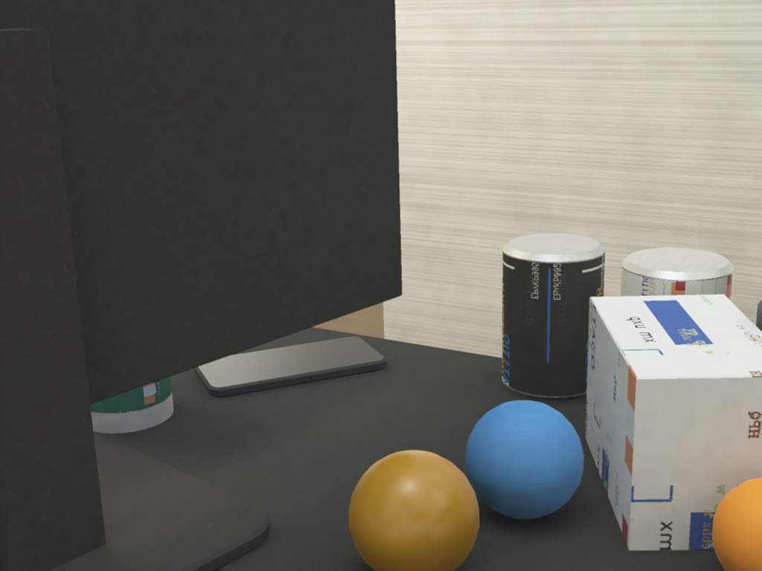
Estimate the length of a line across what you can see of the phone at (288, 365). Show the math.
Real size ≈ 14.5 cm
Endpoints: (200, 380), (376, 351)
Size in the image = √((376 - 200)² + (380 - 351)²) = 178 px
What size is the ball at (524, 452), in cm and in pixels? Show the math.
Real size ≈ 6.5 cm
Endpoints: (524, 400), (524, 518)
Size in the image = 518 - 400 = 118 px
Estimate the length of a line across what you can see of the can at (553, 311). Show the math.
Real size ≈ 12.4 cm
Endpoints: (553, 233), (553, 400)
Size in the image = 400 - 233 = 167 px
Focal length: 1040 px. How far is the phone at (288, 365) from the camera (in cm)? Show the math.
Distance = focal length · real size / size in the image = 1040 · 14.5 / 178 = 84.7 cm
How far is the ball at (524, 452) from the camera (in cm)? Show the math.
Distance = focal length · real size / size in the image = 1040 · 6.5 / 118 = 57.3 cm
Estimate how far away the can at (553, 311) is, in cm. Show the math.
Distance = focal length · real size / size in the image = 1040 · 12.4 / 167 = 77.2 cm
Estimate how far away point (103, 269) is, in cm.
55.9
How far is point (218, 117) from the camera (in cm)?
59.9
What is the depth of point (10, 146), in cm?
47.9
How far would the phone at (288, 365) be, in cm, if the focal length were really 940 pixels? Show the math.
Distance = focal length · real size / size in the image = 940 · 14.5 / 178 = 76.6 cm
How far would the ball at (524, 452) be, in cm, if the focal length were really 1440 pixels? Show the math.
Distance = focal length · real size / size in the image = 1440 · 6.5 / 118 = 79.3 cm
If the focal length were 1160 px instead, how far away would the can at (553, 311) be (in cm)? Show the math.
Distance = focal length · real size / size in the image = 1160 · 12.4 / 167 = 86.1 cm
